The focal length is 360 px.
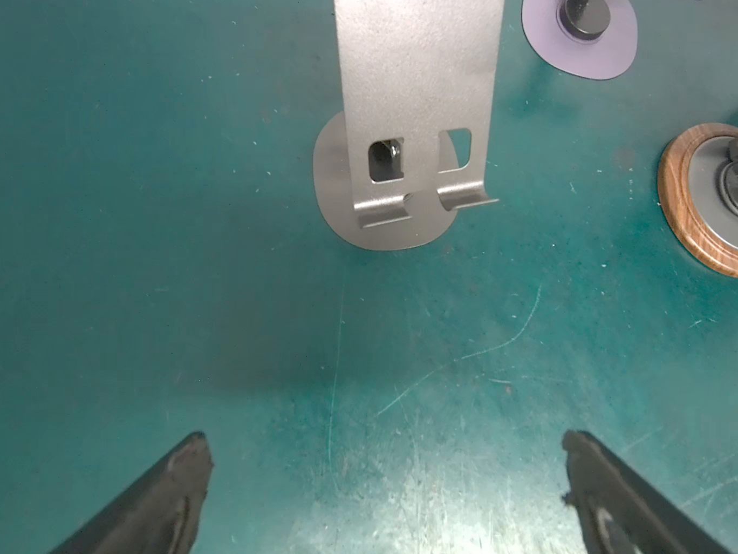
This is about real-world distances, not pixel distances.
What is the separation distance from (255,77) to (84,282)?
0.13m

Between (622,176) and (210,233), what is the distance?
0.24 meters

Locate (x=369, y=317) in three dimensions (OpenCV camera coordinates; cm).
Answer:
(0.1, 1.9, 18.8)

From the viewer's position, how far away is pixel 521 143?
211 millimetres

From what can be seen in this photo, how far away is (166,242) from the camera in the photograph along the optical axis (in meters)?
0.19

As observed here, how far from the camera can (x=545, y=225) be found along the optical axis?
203mm

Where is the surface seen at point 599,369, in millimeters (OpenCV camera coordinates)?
(124, 46, 192)

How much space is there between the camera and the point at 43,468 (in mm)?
167

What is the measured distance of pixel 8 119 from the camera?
0.626 ft

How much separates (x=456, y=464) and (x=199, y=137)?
8.07 inches

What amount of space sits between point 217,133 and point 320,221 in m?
0.07

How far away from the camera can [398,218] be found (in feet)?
0.45

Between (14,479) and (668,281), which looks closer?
(14,479)

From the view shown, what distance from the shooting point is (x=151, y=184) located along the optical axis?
0.19m

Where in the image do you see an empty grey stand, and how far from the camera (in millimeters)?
[416,95], 127 millimeters

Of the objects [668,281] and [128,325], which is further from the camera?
[668,281]

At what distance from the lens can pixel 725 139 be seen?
0.21 metres
